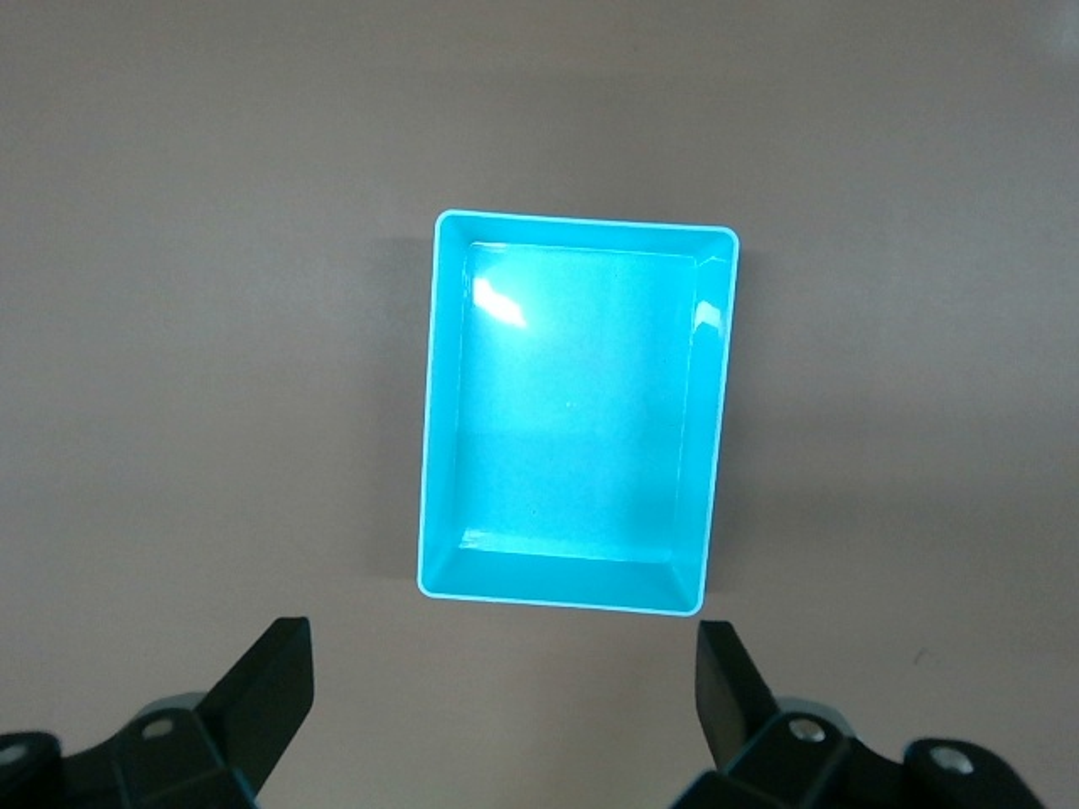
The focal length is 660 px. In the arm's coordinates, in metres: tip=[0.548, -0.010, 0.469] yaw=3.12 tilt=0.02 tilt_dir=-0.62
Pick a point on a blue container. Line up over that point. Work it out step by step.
Blue container: pixel (442, 407)
Where the gripper would land: (545, 440)
Offset right in the image: about -0.087 m
Offset up in the image: about 0.037 m
Image right, in the arm's axes = (cos(yaw), sin(yaw)) = (cos(3.12), sin(3.12)) = (-1.000, 0.022)
Image up, in the arm's axes = (-sin(yaw), cos(yaw)) = (-0.022, -1.000)
Move = offset right * image right + offset up * image up = -0.087 * (-1.000, 0.022) + 0.037 * (-0.022, -1.000) = (0.086, -0.039) m
Target = tip + move = (0.548, -0.010) + (0.086, -0.039) = (0.634, -0.049) m
Distance to move = sqrt(0.086^2 + (-0.039)^2) = 0.094 m
Already lined up (within 0.02 m)? 0.094 >= 0.02, so no
